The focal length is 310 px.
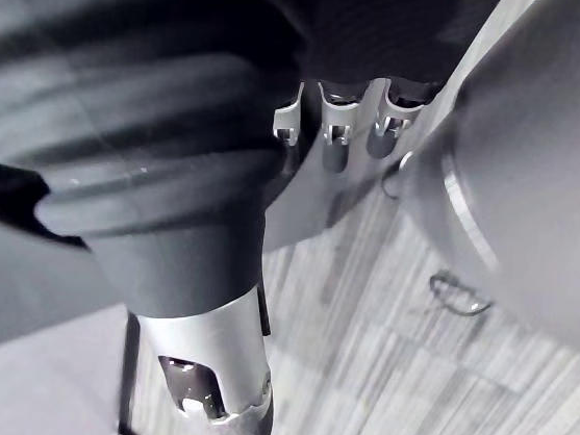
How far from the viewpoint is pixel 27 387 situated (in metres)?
0.781

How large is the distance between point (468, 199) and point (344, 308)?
604 millimetres

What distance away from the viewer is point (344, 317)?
0.684m

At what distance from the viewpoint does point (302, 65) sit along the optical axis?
0.215 feet

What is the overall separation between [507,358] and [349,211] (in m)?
0.381

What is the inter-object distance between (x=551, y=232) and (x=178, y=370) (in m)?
0.107

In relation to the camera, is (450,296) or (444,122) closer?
(444,122)

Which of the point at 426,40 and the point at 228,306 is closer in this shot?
the point at 228,306

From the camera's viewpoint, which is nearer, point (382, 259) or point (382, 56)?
point (382, 56)

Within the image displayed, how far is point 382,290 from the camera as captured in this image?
2.078 feet

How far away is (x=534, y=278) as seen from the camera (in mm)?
101

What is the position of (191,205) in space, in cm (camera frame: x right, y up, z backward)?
(-1.6, 0.2, -5.0)

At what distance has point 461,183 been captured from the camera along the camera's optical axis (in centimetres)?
11.6

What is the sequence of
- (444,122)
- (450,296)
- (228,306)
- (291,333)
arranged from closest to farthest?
(228,306), (444,122), (450,296), (291,333)

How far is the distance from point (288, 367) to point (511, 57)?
803mm

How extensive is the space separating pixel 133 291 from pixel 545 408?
729 millimetres

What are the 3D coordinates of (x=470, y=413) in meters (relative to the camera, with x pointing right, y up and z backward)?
(0.344, -0.374, -0.581)

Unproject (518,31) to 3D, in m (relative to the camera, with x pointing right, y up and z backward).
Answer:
(0.070, 0.057, -0.101)

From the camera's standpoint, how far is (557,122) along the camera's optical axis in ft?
0.290

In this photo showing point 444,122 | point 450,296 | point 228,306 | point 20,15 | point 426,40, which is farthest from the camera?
point 450,296

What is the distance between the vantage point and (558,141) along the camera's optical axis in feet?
0.290

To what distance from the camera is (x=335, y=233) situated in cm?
66.6

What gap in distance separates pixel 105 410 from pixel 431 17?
138.7 cm
